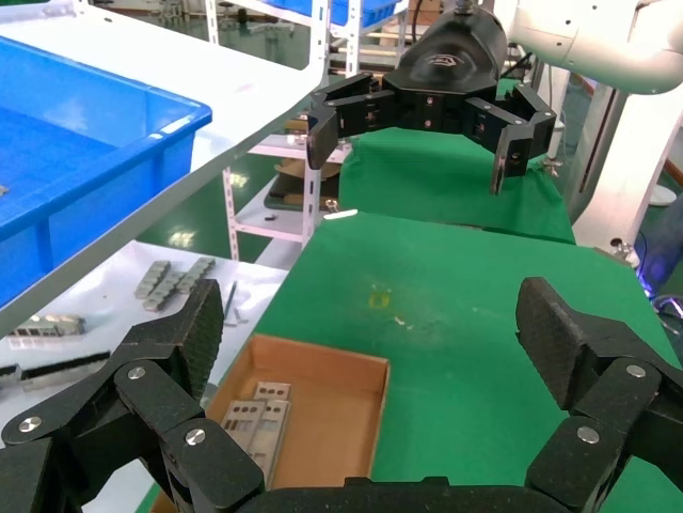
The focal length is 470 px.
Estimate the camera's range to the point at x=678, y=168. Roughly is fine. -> approximately 336 cm
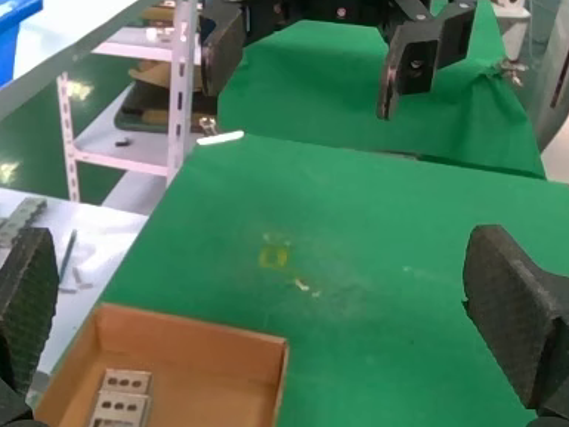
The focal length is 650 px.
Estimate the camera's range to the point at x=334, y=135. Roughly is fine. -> approximately 145 cm
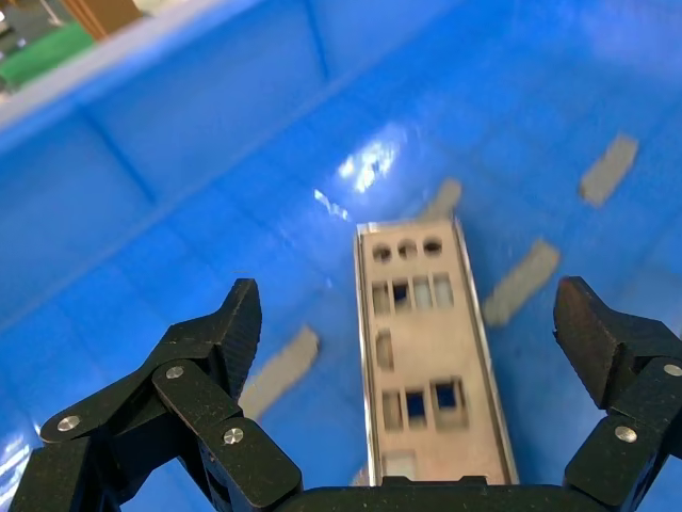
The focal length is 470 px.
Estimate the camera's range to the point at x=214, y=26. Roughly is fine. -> approximately 22 cm
